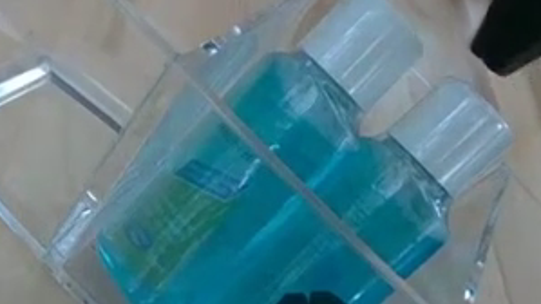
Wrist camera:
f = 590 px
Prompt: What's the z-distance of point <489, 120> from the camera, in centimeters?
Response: 13.4 cm

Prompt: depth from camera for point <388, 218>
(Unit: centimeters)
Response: 12.7 cm

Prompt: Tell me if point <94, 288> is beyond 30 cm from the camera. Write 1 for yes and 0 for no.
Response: 0

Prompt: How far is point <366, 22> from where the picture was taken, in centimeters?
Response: 13.3 cm

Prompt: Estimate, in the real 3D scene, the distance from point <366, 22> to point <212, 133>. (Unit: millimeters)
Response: 42 mm

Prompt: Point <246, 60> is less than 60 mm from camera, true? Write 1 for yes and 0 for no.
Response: 0

